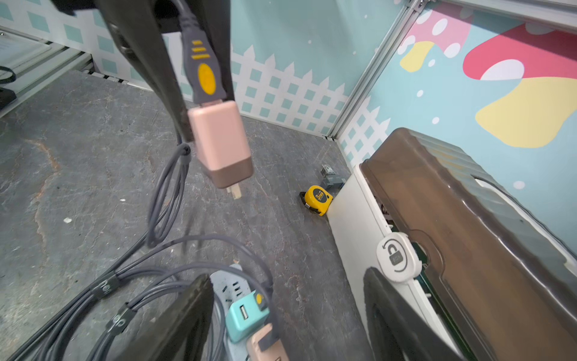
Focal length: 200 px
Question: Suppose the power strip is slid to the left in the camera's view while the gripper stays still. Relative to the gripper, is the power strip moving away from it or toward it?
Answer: Away from it

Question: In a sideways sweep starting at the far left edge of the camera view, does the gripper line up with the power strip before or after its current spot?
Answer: Before

